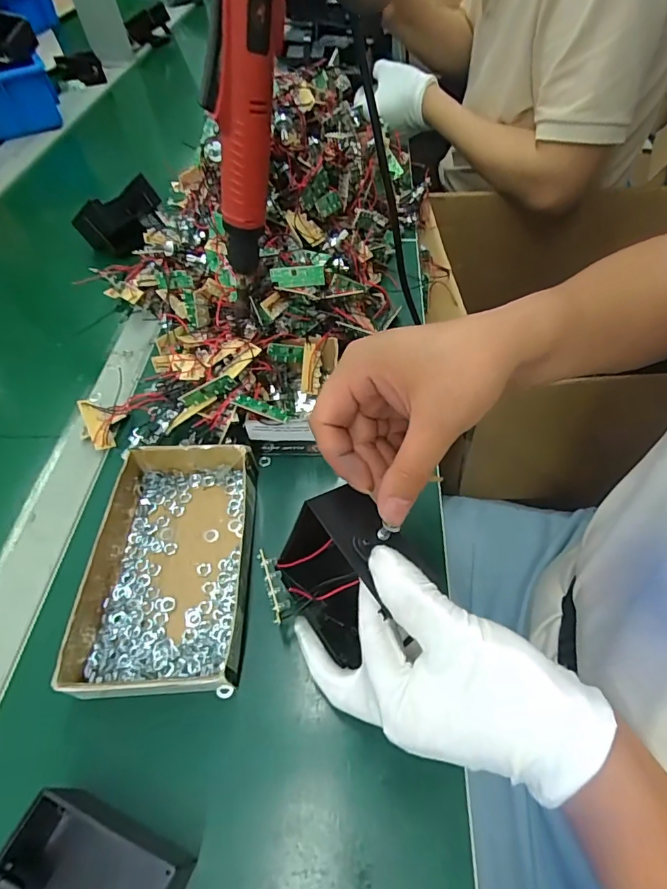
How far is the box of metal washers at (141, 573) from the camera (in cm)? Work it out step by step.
Edge pixels: (153, 447), (153, 694)
Actual span ≈ 18.2 cm
Span in the image = 694 - 447 = 247 px
Focal length ≈ 460 px
Distance from the camera = focal length · actual span / span in the image = 460 · 18.2 / 247 = 33.9 cm
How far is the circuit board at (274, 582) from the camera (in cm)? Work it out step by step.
Edge pixels: (262, 548), (280, 624)
Actual span ≈ 5.2 cm
Span in the image = √((280 - 262)² + (624 - 548)²) = 78 px
Distance from the camera = focal length · actual span / span in the image = 460 · 5.2 / 78 = 30.7 cm
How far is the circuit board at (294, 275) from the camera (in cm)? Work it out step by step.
Edge pixels: (270, 278), (325, 275)
Actual span ≈ 5.0 cm
Span in the image = √((325 - 270)² + (278 - 275)²) = 55 px
Distance from the camera = focal length · actual span / span in the image = 460 · 5.0 / 55 = 41.8 cm
